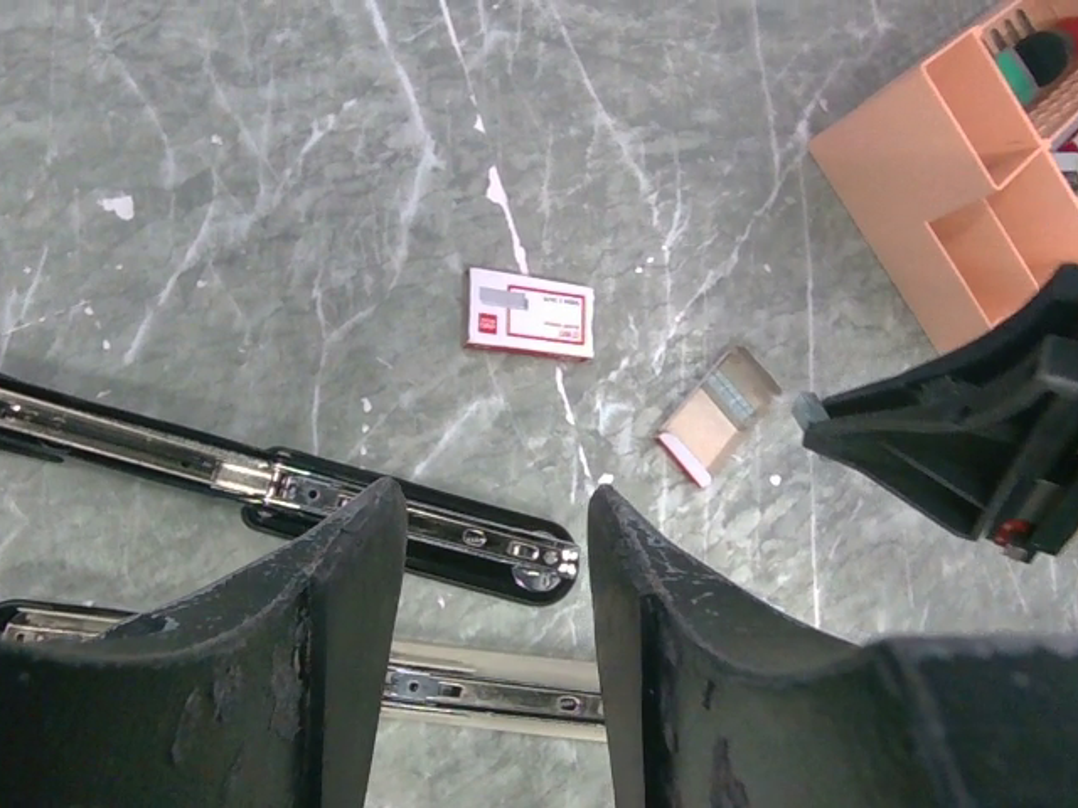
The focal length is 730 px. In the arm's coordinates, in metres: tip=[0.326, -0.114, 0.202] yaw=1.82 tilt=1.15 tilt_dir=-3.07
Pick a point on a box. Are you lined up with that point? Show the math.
Box: pixel (529, 312)
Going straight down, the gripper lands at: (347, 536)
Error right in the image ≈ 0.081 m
Error up in the image ≈ 0.113 m
Image right, in the arm's axes = (cos(yaw), sin(yaw)) = (cos(1.82), sin(1.82)) = (-0.247, 0.969)
Image up, in the arm's axes = (-sin(yaw), cos(yaw)) = (-0.969, -0.247)
Move = error right · image right + error up · image up = 0.081 · (-0.247, 0.969) + 0.113 · (-0.969, -0.247) = (-0.130, 0.051) m
Target = tip + move = (0.326, -0.114) + (-0.130, 0.051) = (0.196, -0.063) m
Distance to move = √((-0.130)² + 0.051²) = 0.140 m
Lined up (within 0.02 m)? 0.140 ≥ 0.02, so no
